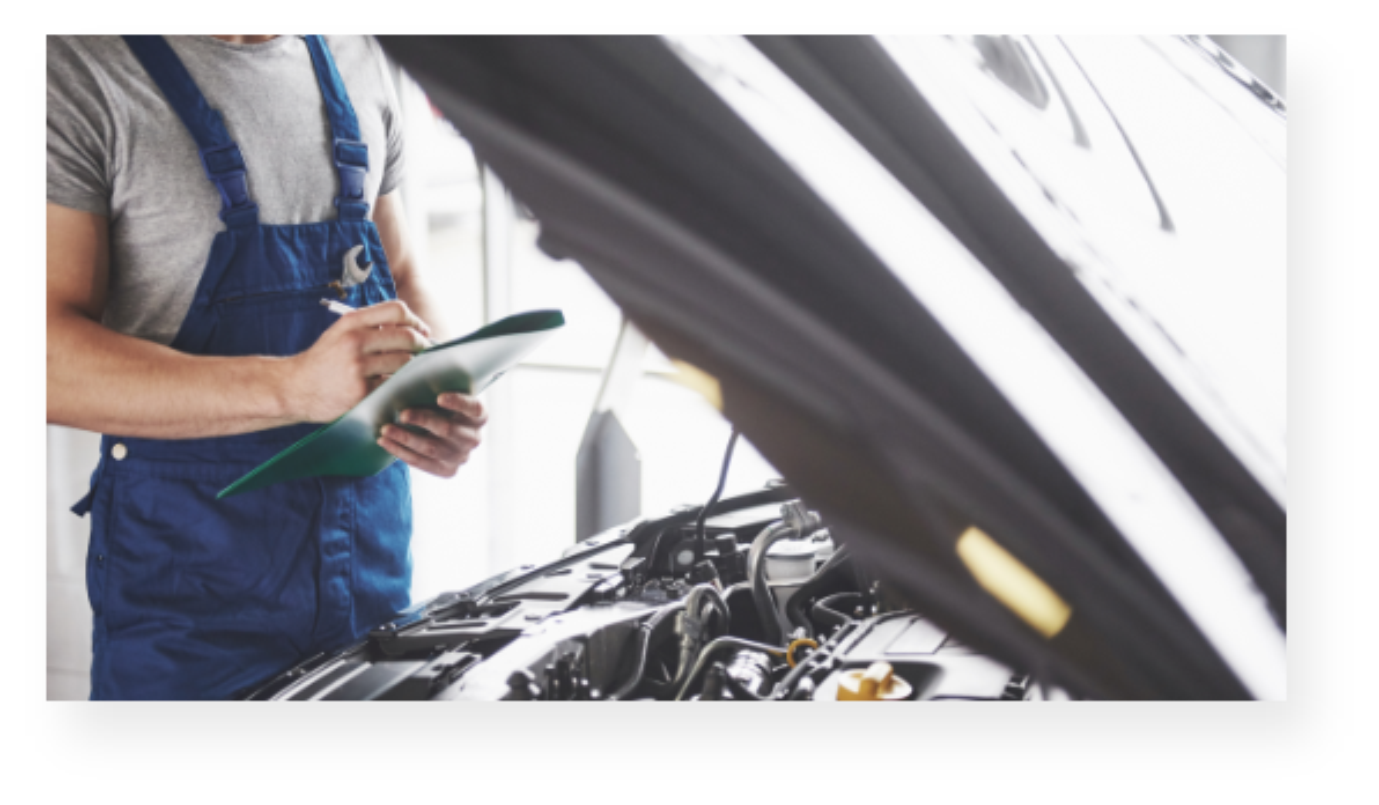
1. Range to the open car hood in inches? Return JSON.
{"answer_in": 38.9}
